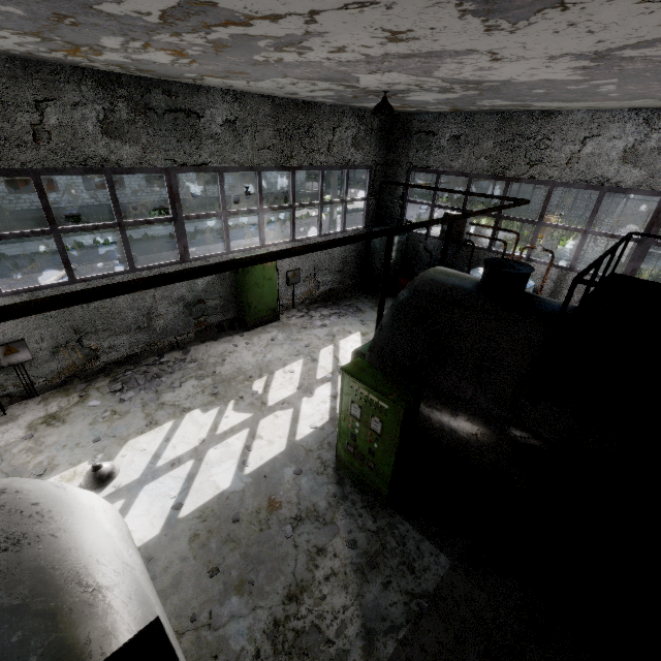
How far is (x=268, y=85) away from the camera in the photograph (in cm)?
766

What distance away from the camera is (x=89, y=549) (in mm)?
2666

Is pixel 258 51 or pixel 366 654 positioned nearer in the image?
pixel 366 654

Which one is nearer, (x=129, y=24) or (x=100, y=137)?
(x=129, y=24)

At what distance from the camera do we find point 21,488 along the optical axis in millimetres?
2748

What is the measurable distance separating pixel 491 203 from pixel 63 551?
48291mm

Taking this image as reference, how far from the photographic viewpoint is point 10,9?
3.58m

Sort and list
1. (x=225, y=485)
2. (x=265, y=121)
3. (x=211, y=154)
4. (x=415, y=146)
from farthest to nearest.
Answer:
(x=415, y=146) > (x=265, y=121) > (x=211, y=154) > (x=225, y=485)

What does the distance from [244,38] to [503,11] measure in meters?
3.02

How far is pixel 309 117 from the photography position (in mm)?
10516

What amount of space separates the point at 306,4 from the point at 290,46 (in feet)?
5.41

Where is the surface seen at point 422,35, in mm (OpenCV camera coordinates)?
(1043, -3328, 3730)

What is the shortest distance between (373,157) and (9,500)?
552 inches

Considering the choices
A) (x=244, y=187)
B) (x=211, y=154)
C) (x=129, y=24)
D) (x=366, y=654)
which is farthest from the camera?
(x=244, y=187)

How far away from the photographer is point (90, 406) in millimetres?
8008

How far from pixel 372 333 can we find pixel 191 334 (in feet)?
19.8

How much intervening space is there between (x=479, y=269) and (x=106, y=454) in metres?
12.0

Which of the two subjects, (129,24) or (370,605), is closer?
(129,24)

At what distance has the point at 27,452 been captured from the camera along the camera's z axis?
267 inches

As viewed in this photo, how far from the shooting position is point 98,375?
9.04 m

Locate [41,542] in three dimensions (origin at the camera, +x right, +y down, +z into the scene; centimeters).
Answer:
(-213, 157, 244)

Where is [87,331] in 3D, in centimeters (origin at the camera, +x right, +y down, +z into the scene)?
(-623, 1, 846)

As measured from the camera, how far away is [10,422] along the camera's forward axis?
746 cm
